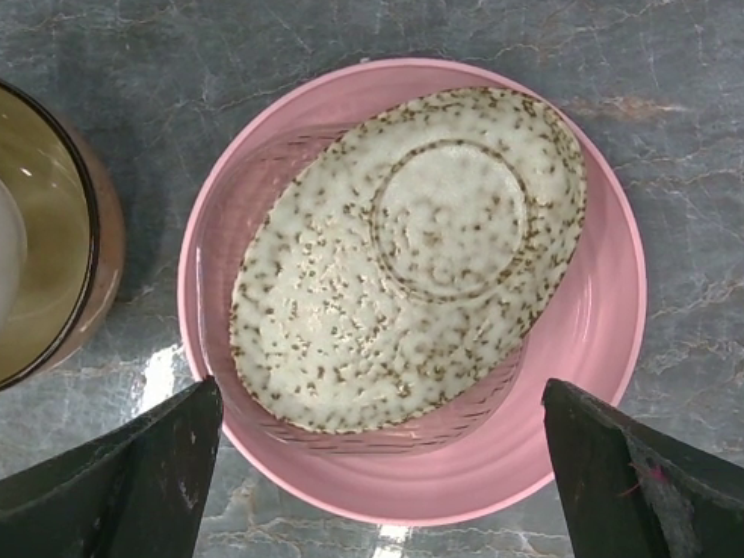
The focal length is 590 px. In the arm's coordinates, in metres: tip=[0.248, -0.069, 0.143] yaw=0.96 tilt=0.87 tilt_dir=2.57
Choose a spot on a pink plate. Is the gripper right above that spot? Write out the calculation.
Pink plate: pixel (584, 341)
Going straight down, the gripper lands at: (397, 363)
Error right in the picture ~ 0.086 m
Error up in the picture ~ 0.009 m
Picture right, in the arm's axes = (cos(yaw), sin(yaw)) = (cos(0.96), sin(0.96)) = (0.574, 0.819)
Picture up, in the arm's axes = (-sin(yaw), cos(yaw)) = (-0.819, 0.574)
Move = error right * picture right + error up * picture up = 0.086 * (0.574, 0.819) + 0.009 * (-0.819, 0.574) = (0.042, 0.076) m
New position = tip + move = (0.248, -0.069) + (0.042, 0.076) = (0.290, 0.007) m
Length of the move = sqrt(0.042**2 + 0.076**2) = 0.087 m
Lined up (within 0.02 m)? 0.087 >= 0.02, so no
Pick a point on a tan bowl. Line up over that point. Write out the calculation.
Tan bowl: pixel (61, 186)
Going straight down, the gripper lands at: (397, 363)
Error right in the picture ~ -0.129 m
Error up in the picture ~ 0.072 m
Picture right, in the arm's axes = (cos(yaw), sin(yaw)) = (cos(0.96), sin(0.96)) = (0.574, 0.819)
Picture up, in the arm's axes = (-sin(yaw), cos(yaw)) = (-0.819, 0.574)
Move = error right * picture right + error up * picture up = -0.129 * (0.574, 0.819) + 0.072 * (-0.819, 0.574) = (-0.133, -0.064) m
New position = tip + move = (0.248, -0.069) + (-0.133, -0.064) = (0.115, -0.133) m
Length of the move = sqrt((-0.133)**2 + (-0.064)**2) = 0.148 m
Lined up before moving (within 0.02 m)? 0.148 >= 0.02, so no
